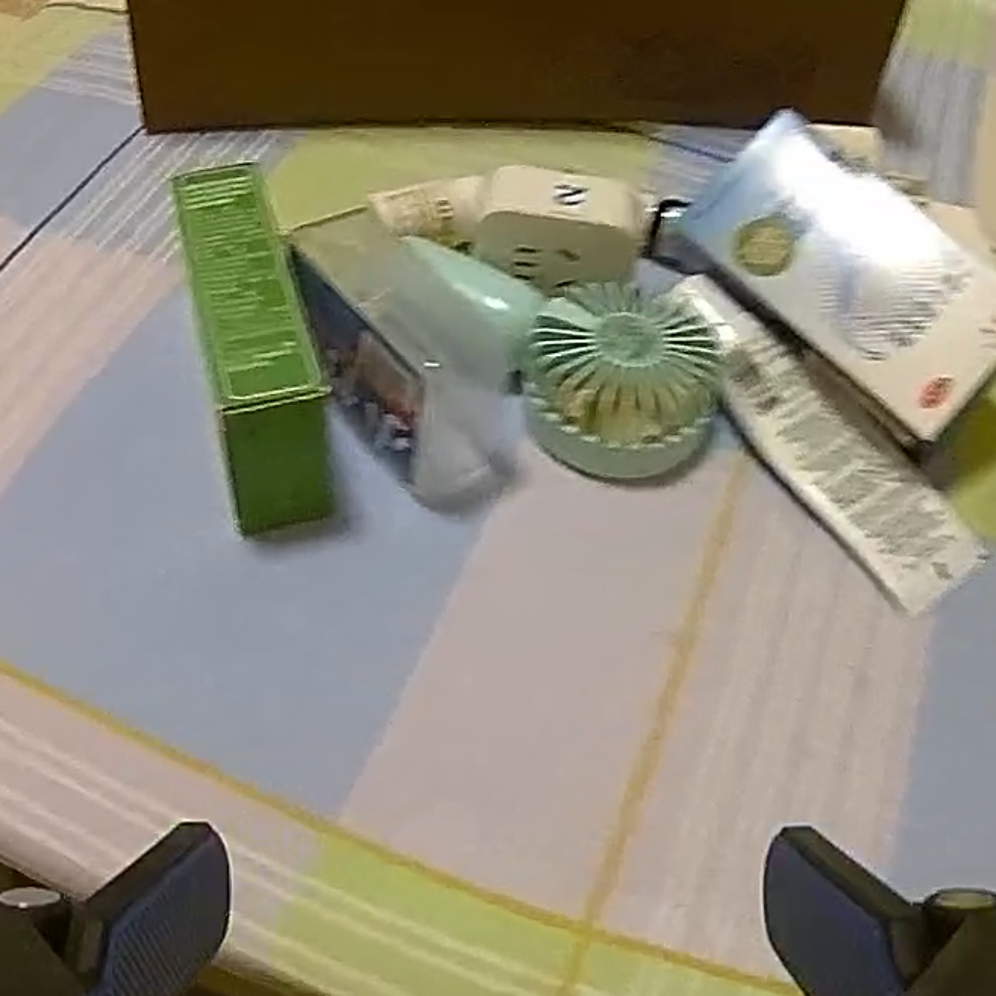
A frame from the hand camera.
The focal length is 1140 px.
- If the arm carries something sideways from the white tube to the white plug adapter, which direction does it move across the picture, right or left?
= left
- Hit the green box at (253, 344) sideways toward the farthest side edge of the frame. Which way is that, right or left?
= right
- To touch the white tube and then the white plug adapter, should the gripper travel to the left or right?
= left
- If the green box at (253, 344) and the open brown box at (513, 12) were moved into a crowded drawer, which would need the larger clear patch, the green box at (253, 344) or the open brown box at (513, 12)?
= the open brown box
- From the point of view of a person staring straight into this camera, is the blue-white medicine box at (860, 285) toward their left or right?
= left
